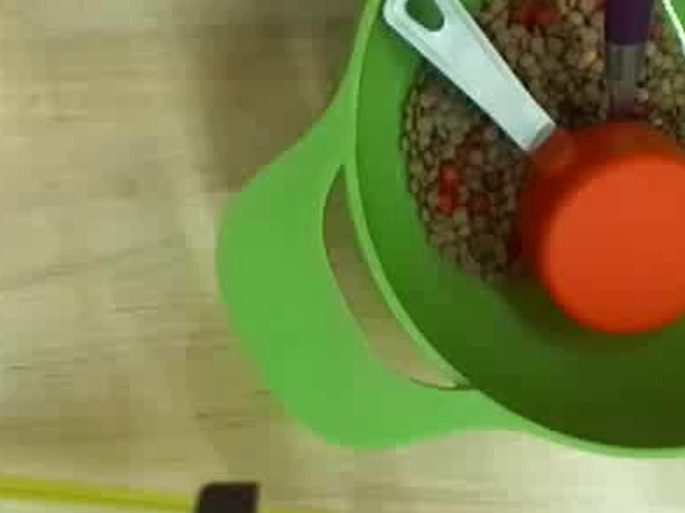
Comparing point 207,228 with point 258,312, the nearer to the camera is point 258,312.
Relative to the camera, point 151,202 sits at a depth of 413 mm.
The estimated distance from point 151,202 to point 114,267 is 24 mm.
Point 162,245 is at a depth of 415 mm.
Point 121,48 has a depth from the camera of 407 mm.
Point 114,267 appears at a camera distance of 413 mm.
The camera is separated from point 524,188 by 411 mm.
